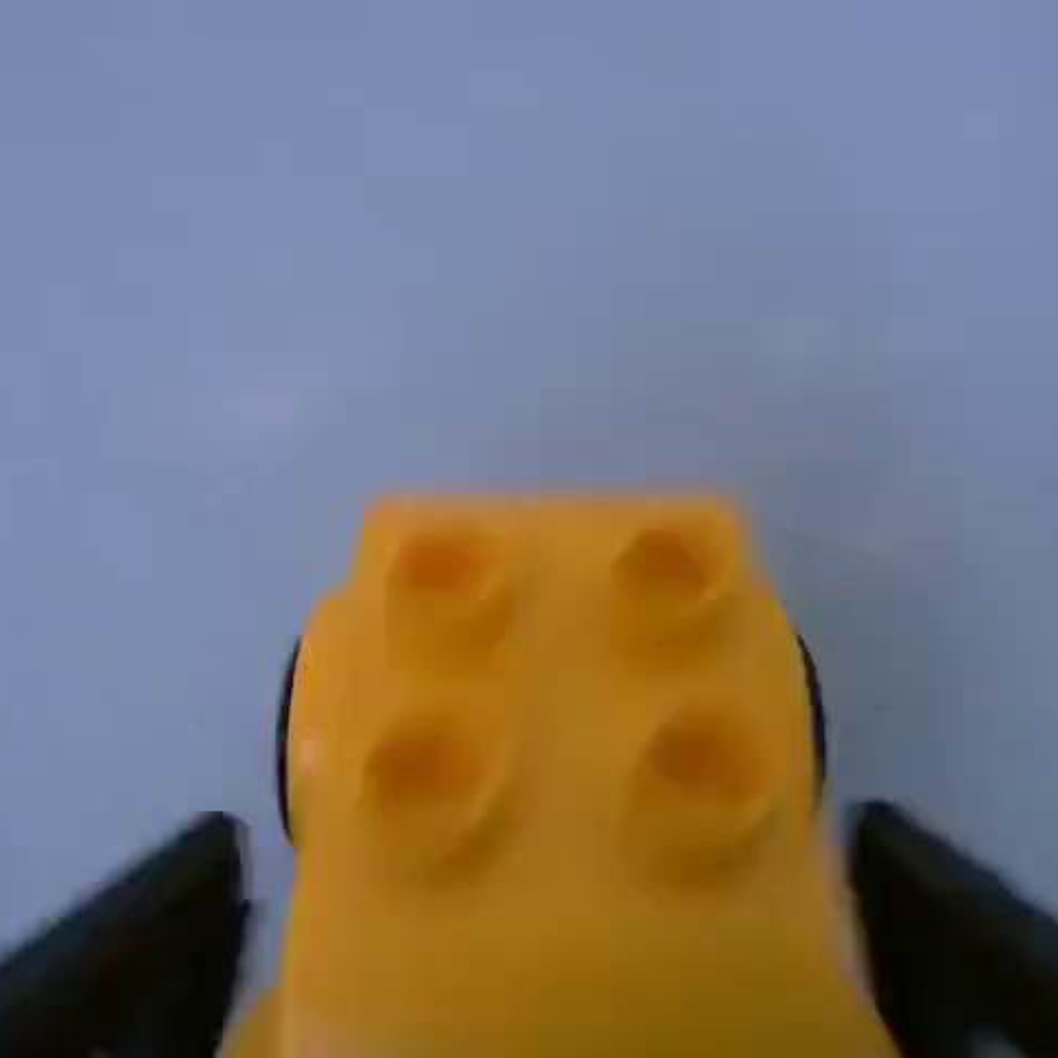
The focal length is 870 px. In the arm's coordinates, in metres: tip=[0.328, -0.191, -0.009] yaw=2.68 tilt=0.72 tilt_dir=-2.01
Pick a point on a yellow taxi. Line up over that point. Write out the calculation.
Yellow taxi: pixel (545, 730)
Where the gripper would land: (549, 856)
Gap right in the image ≈ 0.000 m
Gap up in the image ≈ 0.012 m
Image right, in the arm's axes = (cos(yaw), sin(yaw)) = (cos(2.68), sin(2.68)) = (-0.895, 0.445)
Image up, in the arm's axes = (-sin(yaw), cos(yaw)) = (-0.445, -0.895)
Move = gap right × image right + gap up × image up = 0.000 × (-0.895, 0.445) + 0.012 × (-0.445, -0.895) = (-0.005, -0.011) m
Target = tip + move = (0.328, -0.191) + (-0.005, -0.011) = (0.323, -0.202) m
Length of the move = √((-0.005)² + (-0.011)²) = 0.012 m
Lined up to begin with (within 0.02 m)? 0.012 < 0.02, so yes
